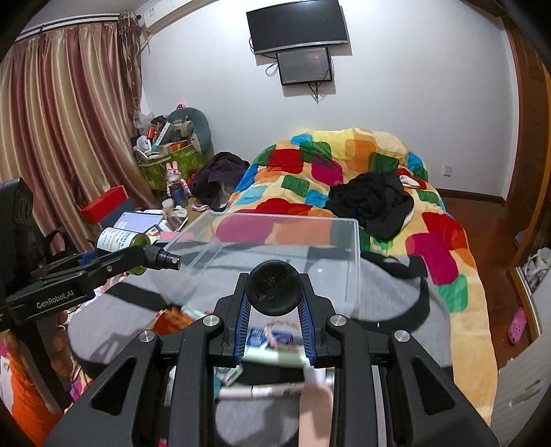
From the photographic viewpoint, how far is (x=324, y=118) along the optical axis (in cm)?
151.8

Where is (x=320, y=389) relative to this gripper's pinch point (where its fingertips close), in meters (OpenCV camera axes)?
(0.042, 0.102, 0.012)

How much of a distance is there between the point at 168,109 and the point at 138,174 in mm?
758

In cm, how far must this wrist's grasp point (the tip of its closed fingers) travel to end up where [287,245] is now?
22.3

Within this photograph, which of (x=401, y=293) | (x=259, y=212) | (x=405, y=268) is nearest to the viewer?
(x=401, y=293)

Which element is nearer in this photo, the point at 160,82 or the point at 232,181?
the point at 232,181

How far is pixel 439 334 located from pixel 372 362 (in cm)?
21.8

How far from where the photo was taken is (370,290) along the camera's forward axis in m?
0.264

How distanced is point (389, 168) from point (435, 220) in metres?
0.345

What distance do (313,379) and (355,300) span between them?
0.082 metres

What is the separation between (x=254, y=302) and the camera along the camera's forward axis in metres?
0.099

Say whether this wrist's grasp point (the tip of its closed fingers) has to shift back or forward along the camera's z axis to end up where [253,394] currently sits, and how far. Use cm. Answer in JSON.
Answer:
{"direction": "forward", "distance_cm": 2.9}

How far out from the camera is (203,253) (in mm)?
360

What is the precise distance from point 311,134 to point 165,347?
99.8 centimetres

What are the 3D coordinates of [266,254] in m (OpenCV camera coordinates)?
(-0.008, 0.046, 0.365)

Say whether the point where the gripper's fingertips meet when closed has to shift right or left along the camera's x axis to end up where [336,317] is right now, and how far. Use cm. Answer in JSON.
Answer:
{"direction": "right", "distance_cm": 2.6}

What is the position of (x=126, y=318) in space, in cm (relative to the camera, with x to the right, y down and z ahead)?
(-22.2, 13.9, 25.2)

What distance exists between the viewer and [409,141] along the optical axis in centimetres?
138.4

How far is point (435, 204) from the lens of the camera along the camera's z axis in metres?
0.588

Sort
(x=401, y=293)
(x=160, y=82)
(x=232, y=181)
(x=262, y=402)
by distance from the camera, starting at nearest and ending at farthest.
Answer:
(x=262, y=402)
(x=401, y=293)
(x=232, y=181)
(x=160, y=82)

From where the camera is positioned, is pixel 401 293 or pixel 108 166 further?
pixel 108 166

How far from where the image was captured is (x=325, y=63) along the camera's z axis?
116.9 cm

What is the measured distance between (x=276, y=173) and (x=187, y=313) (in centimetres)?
69.0

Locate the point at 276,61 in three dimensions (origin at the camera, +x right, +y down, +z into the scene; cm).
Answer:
(4.6, -132.8, 130.6)

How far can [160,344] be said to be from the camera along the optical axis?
0.212ft

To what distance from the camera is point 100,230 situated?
894mm

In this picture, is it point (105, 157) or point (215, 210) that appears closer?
point (215, 210)
